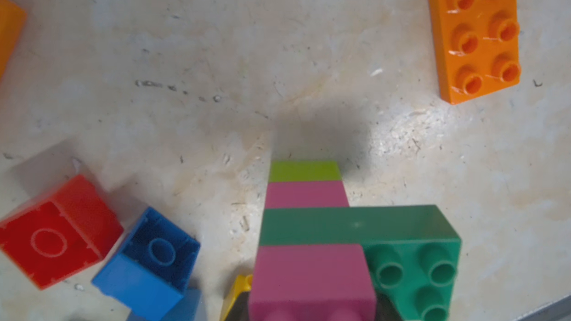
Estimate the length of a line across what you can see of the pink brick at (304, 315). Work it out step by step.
Physical size ≈ 3.0 cm
Edge pixels: (249, 315), (374, 315)
Size in pixels = 374 - 249 = 125 px
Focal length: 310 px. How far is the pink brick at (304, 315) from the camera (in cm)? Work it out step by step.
Distance = focal length × physical size / size in pixels = 310 × 3.0 / 125 = 7.4 cm
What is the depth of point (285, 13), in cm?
12.0
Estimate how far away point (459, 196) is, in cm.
15.6
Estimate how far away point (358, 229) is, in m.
0.097
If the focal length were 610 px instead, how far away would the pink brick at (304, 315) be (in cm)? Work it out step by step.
Distance = focal length × physical size / size in pixels = 610 × 3.0 / 125 = 14.6 cm
